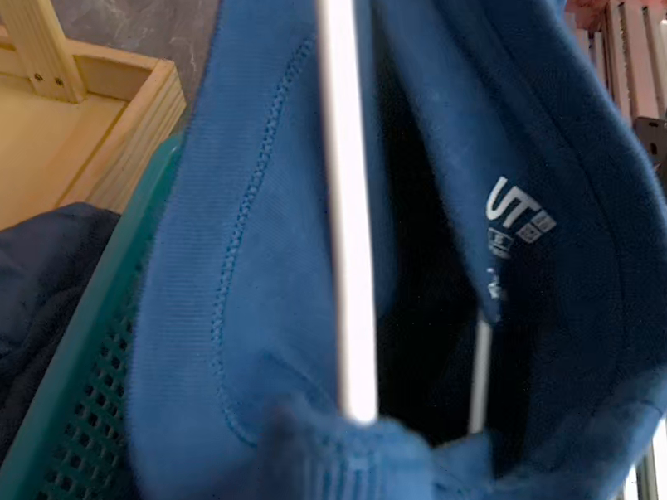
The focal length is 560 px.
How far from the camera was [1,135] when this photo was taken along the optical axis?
21.02 inches

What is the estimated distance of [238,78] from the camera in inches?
3.95

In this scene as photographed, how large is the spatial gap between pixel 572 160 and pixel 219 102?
0.269ft

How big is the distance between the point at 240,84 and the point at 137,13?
0.634 m

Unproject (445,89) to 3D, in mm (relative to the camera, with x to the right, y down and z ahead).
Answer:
(27, -37, 132)

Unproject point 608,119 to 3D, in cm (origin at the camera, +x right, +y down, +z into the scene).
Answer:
(6.0, -2.7, 11.6)

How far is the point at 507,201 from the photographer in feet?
0.469

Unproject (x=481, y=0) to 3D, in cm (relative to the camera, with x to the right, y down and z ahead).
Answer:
(3.3, -5.2, 11.8)

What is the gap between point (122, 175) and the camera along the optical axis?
0.483 m

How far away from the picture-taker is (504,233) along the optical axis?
14.7 cm

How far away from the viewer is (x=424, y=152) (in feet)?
0.467

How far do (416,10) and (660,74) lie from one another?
2.017 feet

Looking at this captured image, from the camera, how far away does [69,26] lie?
25.03 inches

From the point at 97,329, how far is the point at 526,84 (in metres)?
0.278

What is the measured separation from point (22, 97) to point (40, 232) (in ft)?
0.709

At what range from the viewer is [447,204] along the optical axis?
0.146 m

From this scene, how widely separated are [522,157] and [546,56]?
2.6 centimetres

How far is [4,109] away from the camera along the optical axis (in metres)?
0.552
